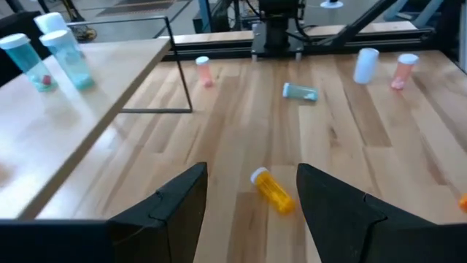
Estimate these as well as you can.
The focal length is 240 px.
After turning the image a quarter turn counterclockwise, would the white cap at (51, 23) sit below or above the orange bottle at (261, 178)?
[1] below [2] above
1
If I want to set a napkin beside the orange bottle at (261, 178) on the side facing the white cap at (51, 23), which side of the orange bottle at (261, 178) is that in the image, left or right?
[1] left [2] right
1
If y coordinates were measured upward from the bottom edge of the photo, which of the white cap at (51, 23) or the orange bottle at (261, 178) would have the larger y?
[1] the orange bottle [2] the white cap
2
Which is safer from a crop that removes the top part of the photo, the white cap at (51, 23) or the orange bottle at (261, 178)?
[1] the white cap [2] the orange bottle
2
